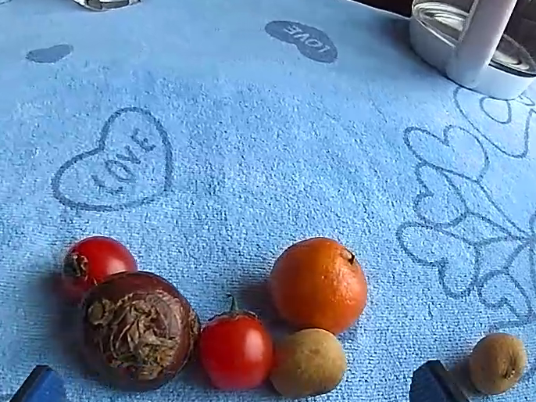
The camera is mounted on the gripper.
In which direction, leftward or rightward from the camera, would a sideways sweep of the white handle bring it into contact with the dark brown round fruit located at column 139, row 340?
leftward
Suppose the dark brown round fruit located at column 139, row 340 and the white handle were shifted, keeping their distances from the camera, so it looked straight through both. Which would be at the back, the dark brown round fruit located at column 139, row 340 or the white handle?
the white handle
Is the dark brown round fruit located at column 139, row 340 lost if only the left half of the frame is kept?
no
Moving sideways at a steady speed, the white handle would exit the picture quickest by heading which way, left or right?
right
Using a heat-style depth colormap where near is light and far is dark, would the dark brown round fruit located at column 139, row 340 or the white handle be the lighter patch? Answer the white handle or the dark brown round fruit located at column 139, row 340.
the dark brown round fruit
Cropping away the lower part of the picture bit by bit, which of the dark brown round fruit located at column 139, row 340 or the white handle is the last to remain?
the white handle
